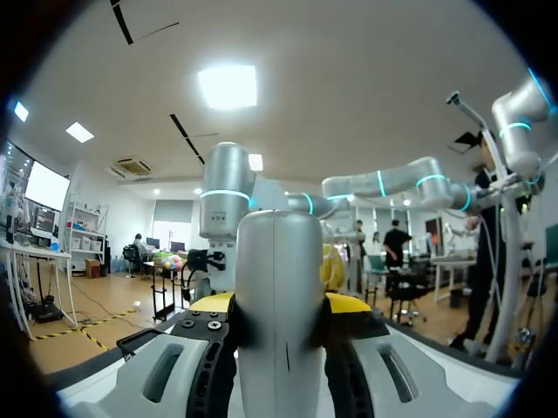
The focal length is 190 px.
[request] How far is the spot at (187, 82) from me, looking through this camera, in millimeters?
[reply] Approximately 1397 mm.
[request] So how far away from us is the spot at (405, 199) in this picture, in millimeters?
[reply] Approximately 4347 mm.
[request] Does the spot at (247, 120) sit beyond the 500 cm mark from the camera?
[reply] No.
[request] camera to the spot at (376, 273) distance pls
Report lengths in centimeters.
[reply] Approximately 205.3 cm.
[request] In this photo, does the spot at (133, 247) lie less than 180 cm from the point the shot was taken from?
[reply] No.
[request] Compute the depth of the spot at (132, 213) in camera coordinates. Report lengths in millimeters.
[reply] Approximately 4050 mm.
